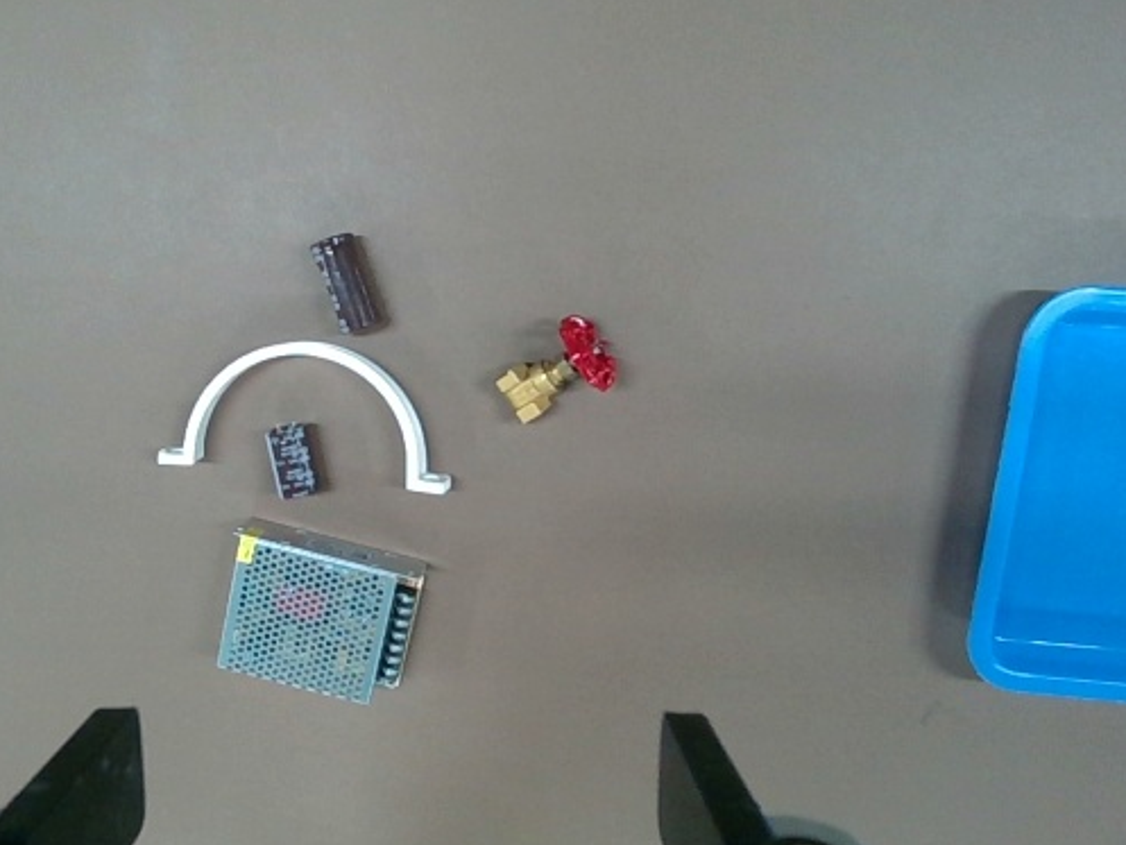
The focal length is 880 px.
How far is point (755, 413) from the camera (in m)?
0.58
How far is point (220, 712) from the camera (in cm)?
65.2
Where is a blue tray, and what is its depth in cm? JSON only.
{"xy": [1075, 583], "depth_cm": 58.2}
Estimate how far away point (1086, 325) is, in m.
0.55
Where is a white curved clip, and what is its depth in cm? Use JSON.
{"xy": [184, 454], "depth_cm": 59.5}
